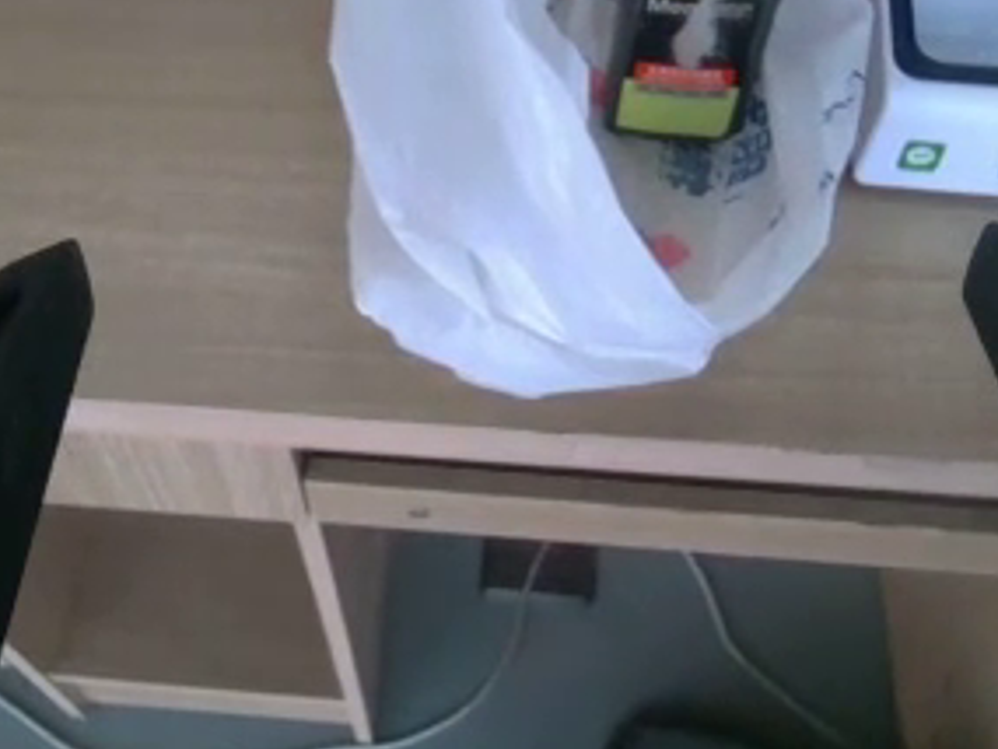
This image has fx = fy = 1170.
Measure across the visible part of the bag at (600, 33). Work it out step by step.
True size ≈ 22.1 cm
Edges: (334, 33), (870, 33)
Size in pixels = 870 − 334 = 536 px
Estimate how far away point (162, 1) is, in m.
0.602
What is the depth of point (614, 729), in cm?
108.8
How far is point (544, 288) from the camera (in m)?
0.387
